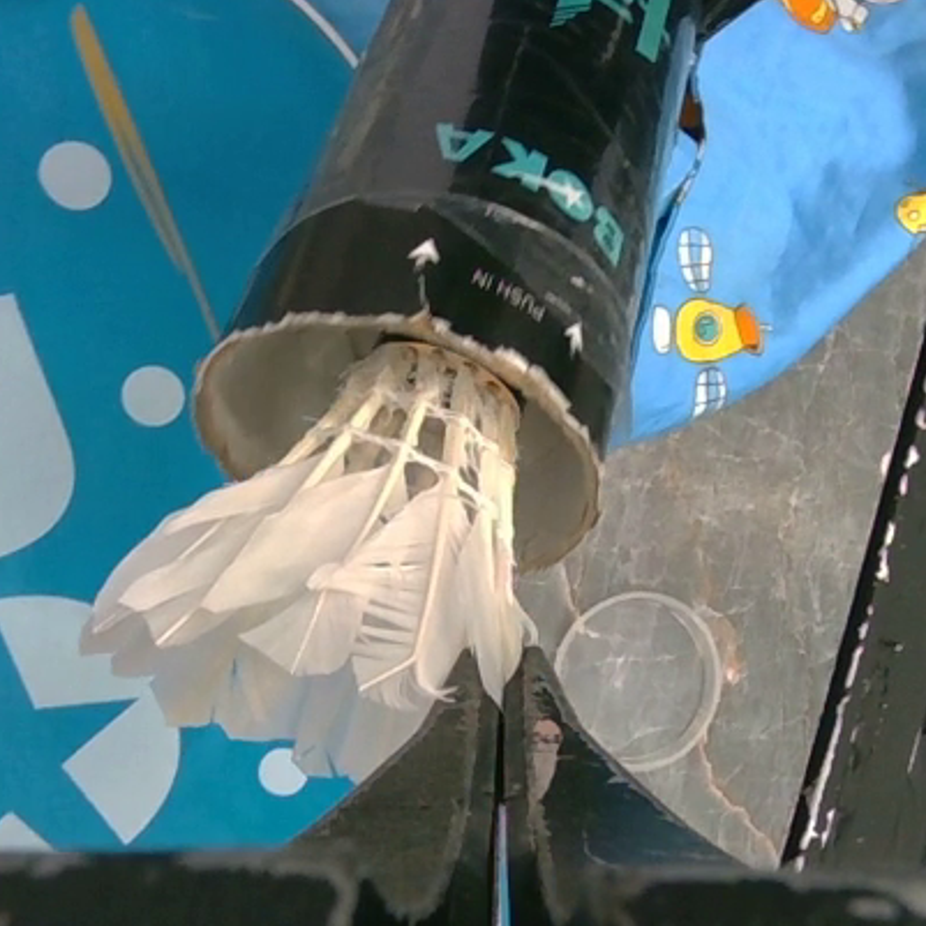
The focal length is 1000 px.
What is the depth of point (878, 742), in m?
0.404
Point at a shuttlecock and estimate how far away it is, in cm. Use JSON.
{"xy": [317, 573], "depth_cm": 12.2}
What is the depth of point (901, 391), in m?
0.410
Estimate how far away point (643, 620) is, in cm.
37.8
